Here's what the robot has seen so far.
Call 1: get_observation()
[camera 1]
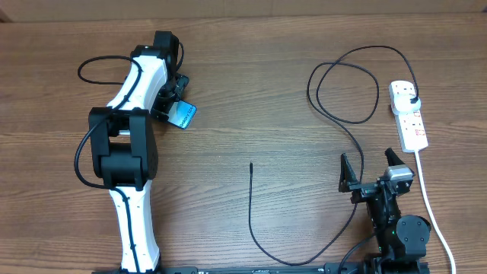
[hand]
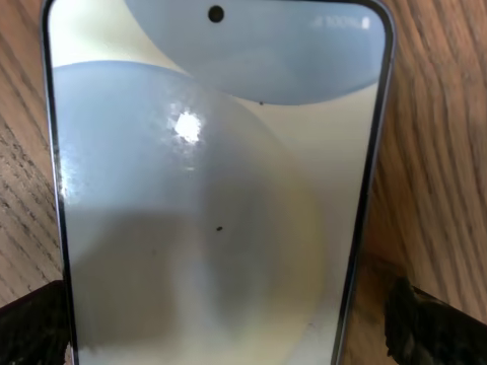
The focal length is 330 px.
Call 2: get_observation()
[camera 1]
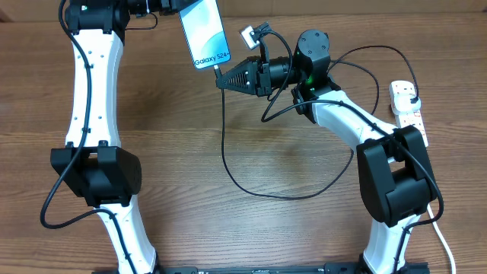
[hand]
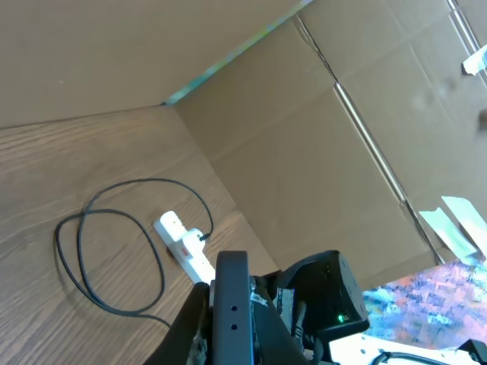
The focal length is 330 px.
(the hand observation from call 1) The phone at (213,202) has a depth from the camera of 0.085 meters.
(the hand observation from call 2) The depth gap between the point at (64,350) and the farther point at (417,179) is 0.498 meters.
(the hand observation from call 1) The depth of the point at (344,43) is 0.079 meters.
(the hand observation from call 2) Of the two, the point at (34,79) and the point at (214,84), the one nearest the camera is the point at (34,79).
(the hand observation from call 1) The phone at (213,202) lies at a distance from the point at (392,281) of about 0.060 meters.
